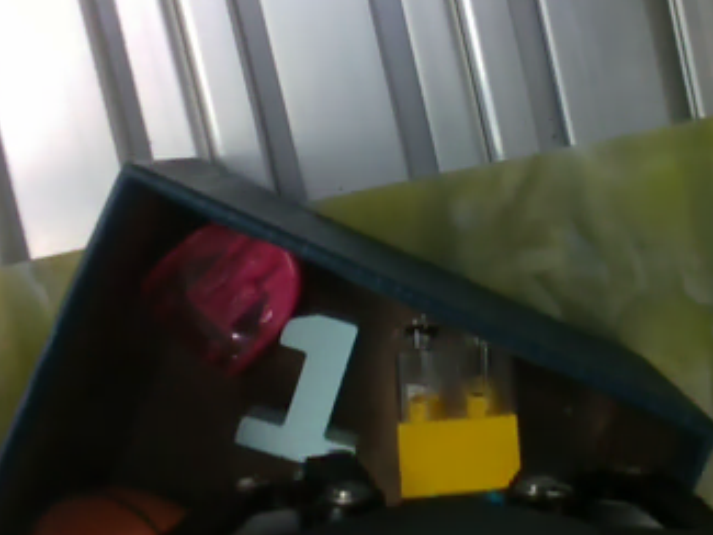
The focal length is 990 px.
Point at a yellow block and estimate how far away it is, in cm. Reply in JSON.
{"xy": [459, 452], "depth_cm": 25.4}
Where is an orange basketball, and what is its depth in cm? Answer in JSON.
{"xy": [112, 518], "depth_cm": 24.0}
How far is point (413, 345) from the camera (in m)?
0.28
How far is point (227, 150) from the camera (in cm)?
28.6
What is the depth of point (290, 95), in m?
0.29
